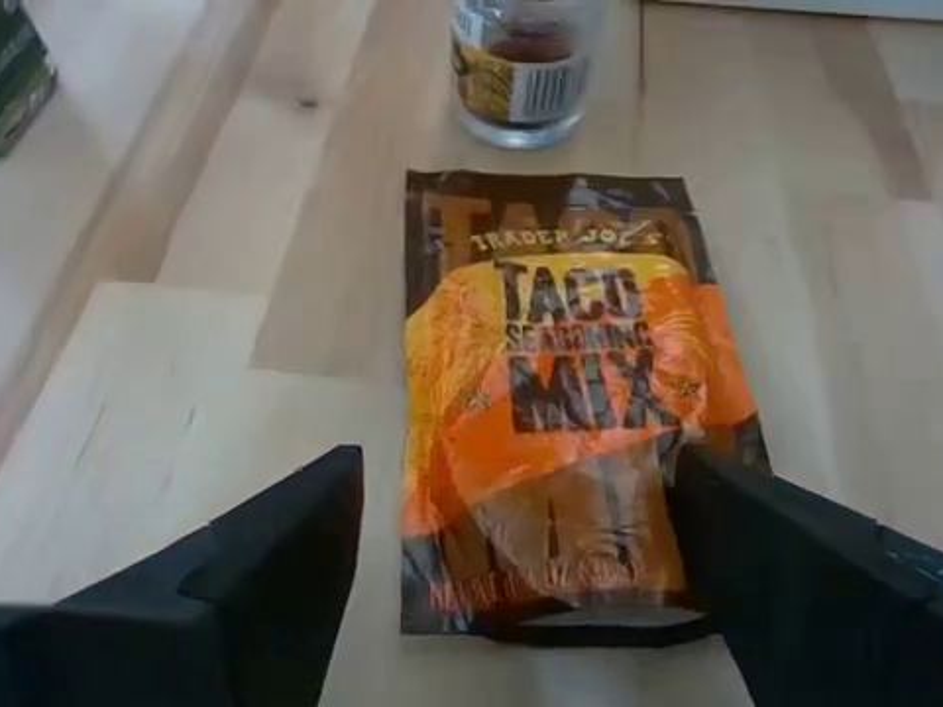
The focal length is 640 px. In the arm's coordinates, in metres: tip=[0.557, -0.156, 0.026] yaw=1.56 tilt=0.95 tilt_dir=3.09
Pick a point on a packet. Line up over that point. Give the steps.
Packet: at (574, 372)
Going straight down, the gripper lands at: (516, 494)
Error right in the image ≈ 0.014 m
Error up in the image ≈ 0.028 m
Image right, in the arm's axes = (cos(yaw), sin(yaw)) = (cos(1.56), sin(1.56)) = (0.011, 1.000)
Image up, in the arm's axes = (-sin(yaw), cos(yaw)) = (-1.000, 0.011)
Move = error right × image right + error up × image up = 0.014 × (0.011, 1.000) + 0.028 × (-1.000, 0.011) = (-0.028, 0.014) m
Goal = tip + move = (0.557, -0.156) + (-0.028, 0.014) = (0.529, -0.142) m
Distance to move = √((-0.028)² + 0.014²) = 0.031 m
Lined up before moving (within 0.02 m)? 0.031 ≥ 0.02, so no
